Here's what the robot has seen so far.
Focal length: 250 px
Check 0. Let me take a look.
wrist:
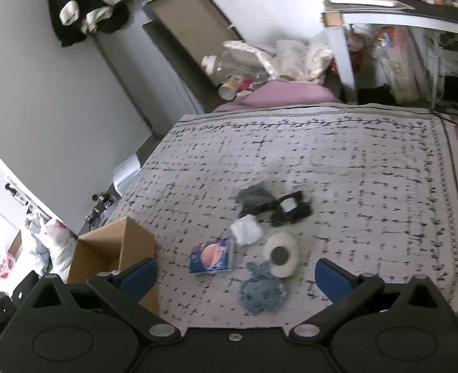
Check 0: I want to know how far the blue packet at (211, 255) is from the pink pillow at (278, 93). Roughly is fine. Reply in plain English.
The Euclidean distance from the blue packet at (211, 255) to the pink pillow at (278, 93) measures 49cm.
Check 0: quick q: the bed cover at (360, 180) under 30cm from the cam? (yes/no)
no
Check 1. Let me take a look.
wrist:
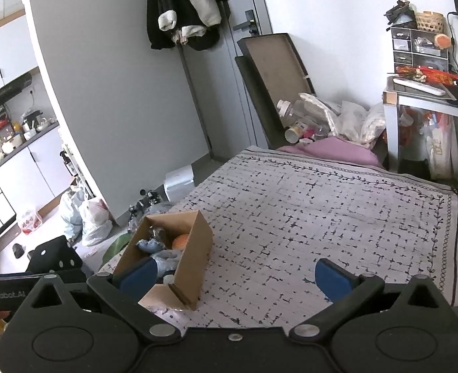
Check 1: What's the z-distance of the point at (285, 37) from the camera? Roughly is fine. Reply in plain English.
The distance between the lens and the point at (285, 37) is 101cm.
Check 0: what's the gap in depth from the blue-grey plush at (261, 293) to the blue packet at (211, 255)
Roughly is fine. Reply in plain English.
The depth of the blue packet at (211, 255) exceeds that of the blue-grey plush at (261, 293) by 7cm.
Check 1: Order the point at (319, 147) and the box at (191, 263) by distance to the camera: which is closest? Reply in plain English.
Looking at the point at (319, 147) and the box at (191, 263), the camera sits closer to the box at (191, 263).
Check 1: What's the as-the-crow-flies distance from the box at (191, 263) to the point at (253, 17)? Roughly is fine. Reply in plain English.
Measured in 3D, the distance from the box at (191, 263) to the point at (253, 17) is 122cm.
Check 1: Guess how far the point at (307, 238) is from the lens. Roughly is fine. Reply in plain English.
The image puts the point at (307, 238) at a depth of 49cm.
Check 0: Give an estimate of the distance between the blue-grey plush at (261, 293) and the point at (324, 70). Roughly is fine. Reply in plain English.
Measured in 3D, the distance from the blue-grey plush at (261, 293) to the point at (324, 70) is 66cm.
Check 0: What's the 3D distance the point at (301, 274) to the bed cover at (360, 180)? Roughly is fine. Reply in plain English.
The point at (301, 274) and the bed cover at (360, 180) are 18cm apart.
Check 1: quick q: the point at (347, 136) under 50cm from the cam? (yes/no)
no
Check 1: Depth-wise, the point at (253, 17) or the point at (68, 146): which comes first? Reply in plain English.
Between the point at (68, 146) and the point at (253, 17), the nearer to the camera turns out to be the point at (253, 17).
